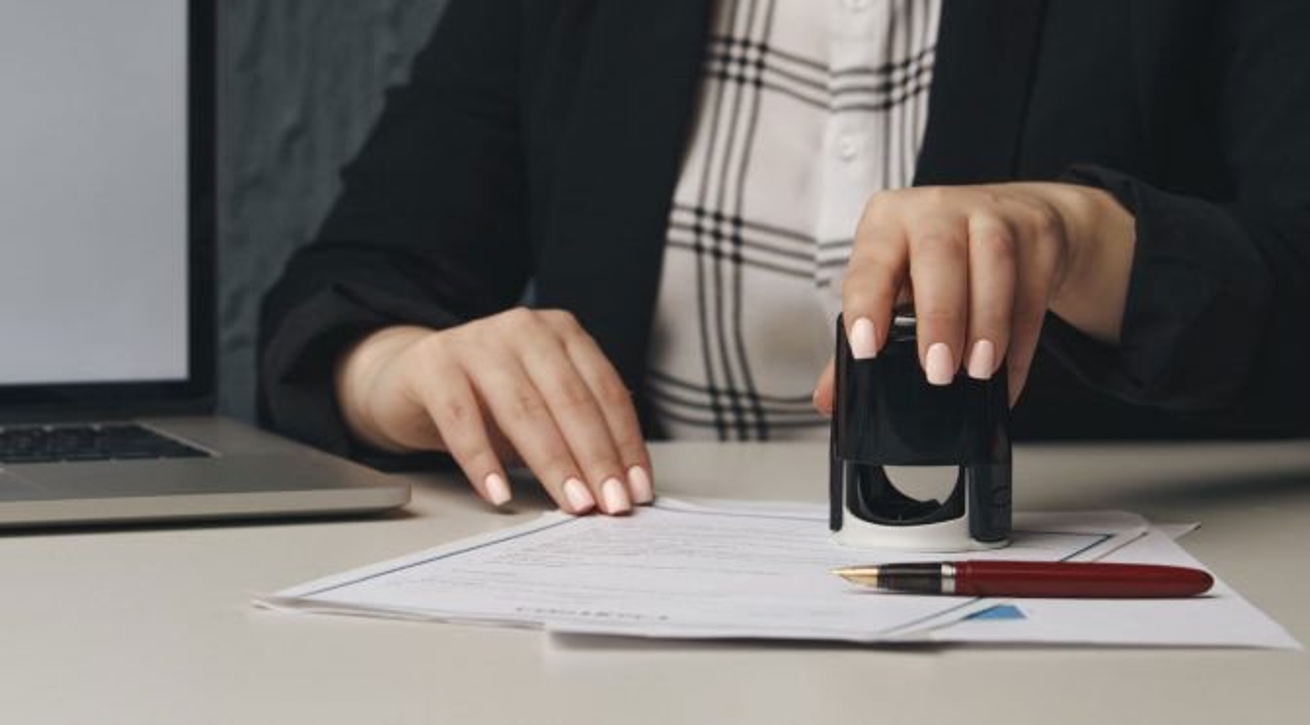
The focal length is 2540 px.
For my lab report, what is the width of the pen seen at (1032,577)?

The pen seen at (1032,577) measures 1.1 centimetres across.

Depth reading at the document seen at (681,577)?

The document seen at (681,577) is at a depth of 91.8 centimetres.

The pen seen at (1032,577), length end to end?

The longest visible dimension of the pen seen at (1032,577) is 13.3 centimetres.

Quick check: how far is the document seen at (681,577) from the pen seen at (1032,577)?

The actual distance between the document seen at (681,577) and the pen seen at (1032,577) is close to 12.6 centimetres.

